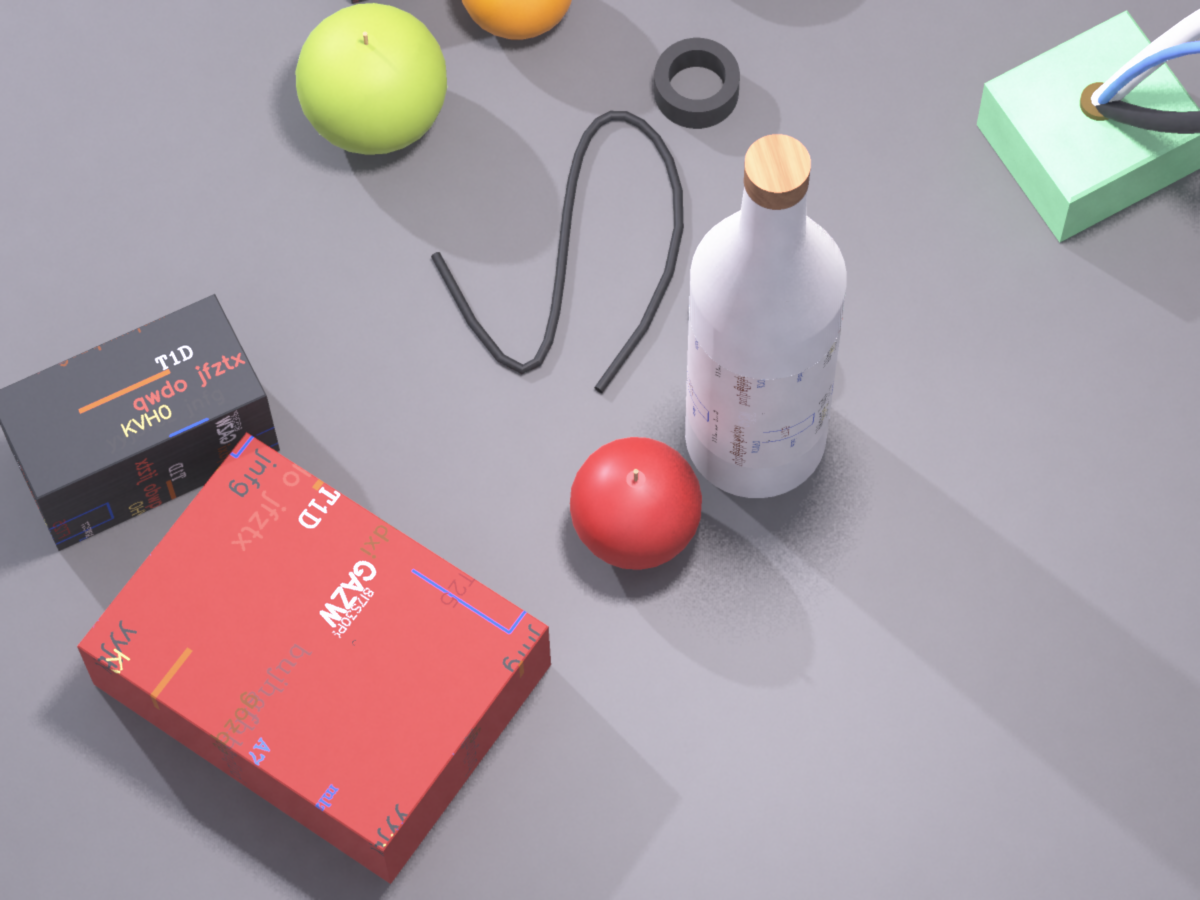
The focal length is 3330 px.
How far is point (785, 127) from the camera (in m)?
1.863
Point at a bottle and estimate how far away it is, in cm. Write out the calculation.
Location: (764, 332)
Endpoints: (689, 313), (841, 318)
Size in pixels = sqrt((841 - 689)^2 + (318 - 313)^2) = 152 px
True size ≈ 7.4 cm
Distance from the camera = focal length * true size / size in pixels = 3330 * 7.4 / 152 = 162.1 cm
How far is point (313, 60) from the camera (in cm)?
180.7
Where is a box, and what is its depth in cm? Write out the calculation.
Location: (134, 420)
Endpoints: (22, 473), (252, 369)
Size in pixels = sqrt((252 - 22)^2 + (473 - 369)^2) = 252 px
True size ≈ 12.9 cm
Distance from the camera = focal length * true size / size in pixels = 3330 * 12.9 / 252 = 170.5 cm
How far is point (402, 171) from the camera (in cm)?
185.4
